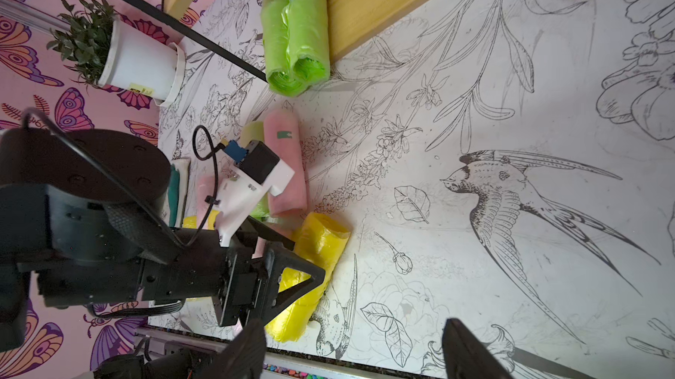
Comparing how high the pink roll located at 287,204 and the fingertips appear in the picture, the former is higher.
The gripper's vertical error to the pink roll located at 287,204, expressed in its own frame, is 6.6 cm down.
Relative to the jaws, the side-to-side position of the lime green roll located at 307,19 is 5.8 cm left.
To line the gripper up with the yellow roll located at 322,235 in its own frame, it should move 3.6 cm left and 8.3 cm down.
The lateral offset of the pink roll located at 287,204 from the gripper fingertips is 8.3 cm left.
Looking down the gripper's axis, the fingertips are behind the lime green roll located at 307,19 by 30.3 cm.
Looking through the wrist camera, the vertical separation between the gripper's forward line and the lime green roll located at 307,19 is 12.6 cm up.
